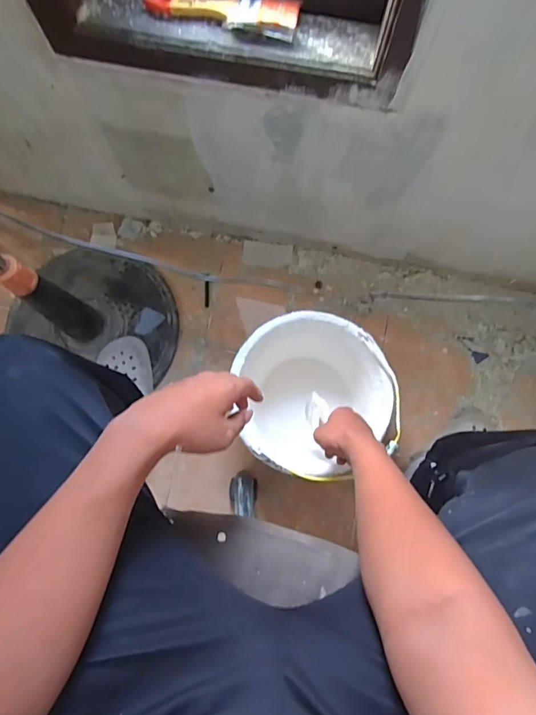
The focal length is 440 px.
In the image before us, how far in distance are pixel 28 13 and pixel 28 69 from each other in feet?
0.331

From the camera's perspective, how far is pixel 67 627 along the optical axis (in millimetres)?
316

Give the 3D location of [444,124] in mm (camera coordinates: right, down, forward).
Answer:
(234, -308, 588)

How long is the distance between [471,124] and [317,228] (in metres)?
0.401

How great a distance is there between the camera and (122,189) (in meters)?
0.929

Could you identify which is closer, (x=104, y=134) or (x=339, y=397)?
(x=104, y=134)

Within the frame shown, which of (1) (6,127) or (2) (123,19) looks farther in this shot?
(1) (6,127)

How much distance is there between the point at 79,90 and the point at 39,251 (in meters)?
0.489

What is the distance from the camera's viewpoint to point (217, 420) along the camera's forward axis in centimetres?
40.8

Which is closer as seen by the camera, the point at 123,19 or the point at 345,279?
the point at 123,19

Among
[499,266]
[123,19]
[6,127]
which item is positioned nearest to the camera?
[123,19]

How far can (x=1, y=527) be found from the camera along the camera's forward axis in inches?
15.82

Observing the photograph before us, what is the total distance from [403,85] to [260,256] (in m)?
0.540

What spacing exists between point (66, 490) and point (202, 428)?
12.0 centimetres

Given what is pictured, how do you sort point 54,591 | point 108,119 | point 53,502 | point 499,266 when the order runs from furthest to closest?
1. point 499,266
2. point 108,119
3. point 53,502
4. point 54,591

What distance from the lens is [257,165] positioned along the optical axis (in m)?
0.758

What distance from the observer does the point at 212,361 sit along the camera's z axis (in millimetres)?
1013

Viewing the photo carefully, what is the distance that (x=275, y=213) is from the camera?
0.909m

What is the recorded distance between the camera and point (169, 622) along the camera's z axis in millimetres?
371

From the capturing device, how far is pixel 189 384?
1.375ft

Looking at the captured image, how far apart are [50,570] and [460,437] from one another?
0.673 m

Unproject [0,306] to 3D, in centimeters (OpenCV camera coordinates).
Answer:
(-63.1, -11.9, 103.1)

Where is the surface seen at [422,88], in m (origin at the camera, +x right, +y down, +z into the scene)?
(0.192, -0.334, 0.551)
